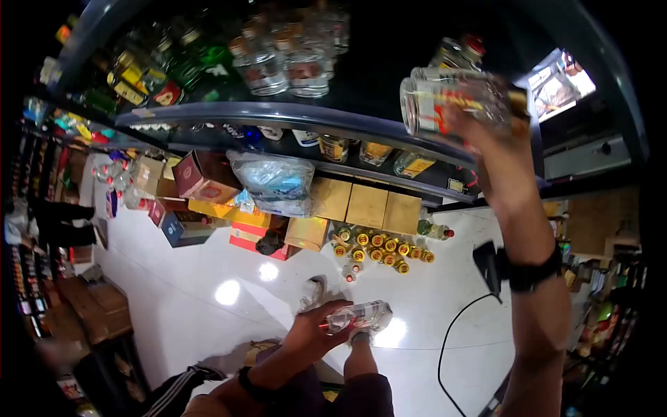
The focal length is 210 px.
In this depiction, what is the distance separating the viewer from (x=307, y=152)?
624 mm

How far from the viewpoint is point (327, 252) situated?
39.55 inches

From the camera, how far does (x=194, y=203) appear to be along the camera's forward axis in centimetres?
79.7

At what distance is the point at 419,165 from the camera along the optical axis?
0.468m

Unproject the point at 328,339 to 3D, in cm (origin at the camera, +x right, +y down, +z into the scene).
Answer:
(-0.4, 21.1, 30.7)

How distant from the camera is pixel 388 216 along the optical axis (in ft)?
2.389

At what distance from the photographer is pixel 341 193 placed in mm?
749

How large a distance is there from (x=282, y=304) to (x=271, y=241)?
0.401 m

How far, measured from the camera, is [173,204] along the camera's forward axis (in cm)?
85.4

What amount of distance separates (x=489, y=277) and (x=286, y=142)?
0.615 metres

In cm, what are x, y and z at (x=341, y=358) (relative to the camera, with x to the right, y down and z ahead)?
(5.6, 75.3, 89.9)

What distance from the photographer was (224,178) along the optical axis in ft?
2.451

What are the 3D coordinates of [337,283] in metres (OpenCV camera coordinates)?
(0.034, 0.362, 1.018)

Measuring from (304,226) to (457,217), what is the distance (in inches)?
31.68

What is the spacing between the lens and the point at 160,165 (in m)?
0.798

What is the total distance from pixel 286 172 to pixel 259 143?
0.170 meters

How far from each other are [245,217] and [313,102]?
583 mm

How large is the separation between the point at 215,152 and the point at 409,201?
2.309 feet
